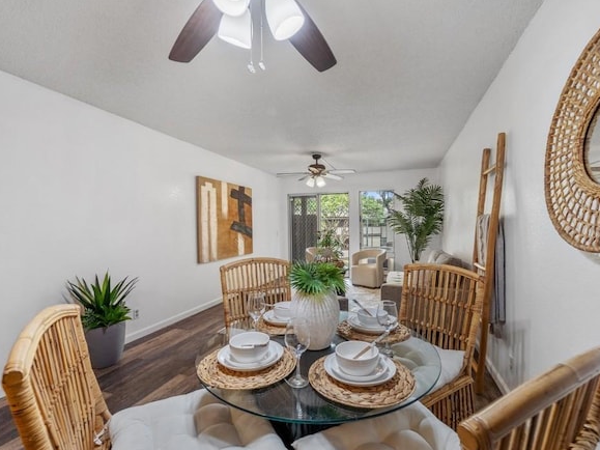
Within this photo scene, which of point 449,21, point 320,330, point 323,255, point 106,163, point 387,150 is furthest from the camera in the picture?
point 323,255

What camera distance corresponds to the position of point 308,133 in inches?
142

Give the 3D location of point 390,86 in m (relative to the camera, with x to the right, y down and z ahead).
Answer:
(0.75, -1.15, 2.38)

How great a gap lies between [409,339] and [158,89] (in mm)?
2669

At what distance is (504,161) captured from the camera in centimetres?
199

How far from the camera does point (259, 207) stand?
610cm

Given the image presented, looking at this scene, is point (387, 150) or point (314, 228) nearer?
point (387, 150)

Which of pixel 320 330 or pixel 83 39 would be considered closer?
pixel 320 330

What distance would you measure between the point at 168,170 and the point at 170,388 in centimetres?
252

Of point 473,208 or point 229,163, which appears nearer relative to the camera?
point 473,208

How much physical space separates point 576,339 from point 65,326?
1.94 meters

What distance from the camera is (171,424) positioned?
3.60 ft

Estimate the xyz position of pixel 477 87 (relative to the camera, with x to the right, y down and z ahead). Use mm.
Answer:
(1487, -1148, 2372)

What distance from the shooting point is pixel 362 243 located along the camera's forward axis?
6.53 meters

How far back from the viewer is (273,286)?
6.97 ft

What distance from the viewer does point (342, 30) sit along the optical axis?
170cm

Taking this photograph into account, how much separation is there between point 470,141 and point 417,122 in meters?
0.60

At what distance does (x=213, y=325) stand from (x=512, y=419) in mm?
3660

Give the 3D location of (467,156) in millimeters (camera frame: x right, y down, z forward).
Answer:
(1907, -779, 3212)

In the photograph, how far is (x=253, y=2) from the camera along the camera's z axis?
4.96 ft

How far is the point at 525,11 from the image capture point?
1520mm

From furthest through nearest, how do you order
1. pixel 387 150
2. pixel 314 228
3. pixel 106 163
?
pixel 314 228
pixel 387 150
pixel 106 163

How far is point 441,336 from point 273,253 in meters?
5.19
